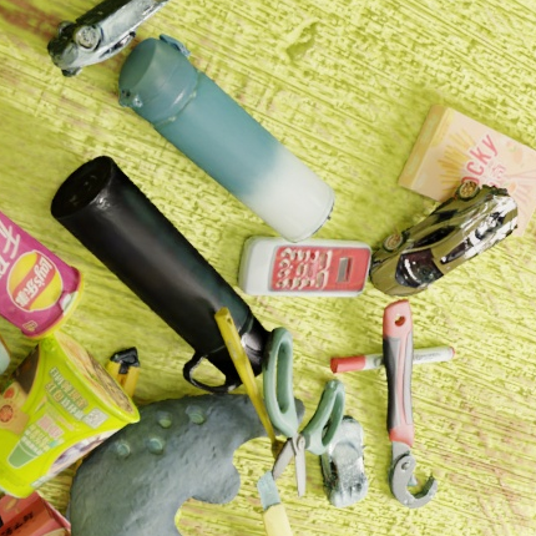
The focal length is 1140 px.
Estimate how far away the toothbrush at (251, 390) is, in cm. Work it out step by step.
Edge pixels: (219, 309), (280, 452)
Real size parallel to the image plane: about 14.2 cm
Size in the image = sqrt((280 - 219)^2 + (452 - 309)^2) = 155 px
Distance from the camera = focal length * real size / size in the image = 1140 * 14.2 / 155 = 104.4 cm
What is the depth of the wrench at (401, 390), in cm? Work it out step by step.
Edge pixels: (386, 306), (417, 507)
Real size parallel to the image plane: about 21.2 cm
Size in the image = sqrt((417 - 386)^2 + (507 - 306)^2) = 203 px
Distance from the camera = focal length * real size / size in the image = 1140 * 21.2 / 203 = 119.1 cm
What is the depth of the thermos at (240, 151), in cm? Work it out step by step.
Edge pixels: (129, 52), (315, 232)
Real size parallel to the image plane: about 22.0 cm
Size in the image = sqrt((315 - 129)^2 + (232 - 52)^2) = 259 px
Distance from the camera = focal length * real size / size in the image = 1140 * 22.0 / 259 = 96.8 cm
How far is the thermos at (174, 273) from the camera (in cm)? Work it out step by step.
Edge pixels: (85, 161), (260, 375)
Real size parallel to the image plane: about 24.0 cm
Size in the image = sqrt((260 - 85)^2 + (375 - 161)^2) = 276 px
Distance from the camera = focal length * real size / size in the image = 1140 * 24.0 / 276 = 99.1 cm
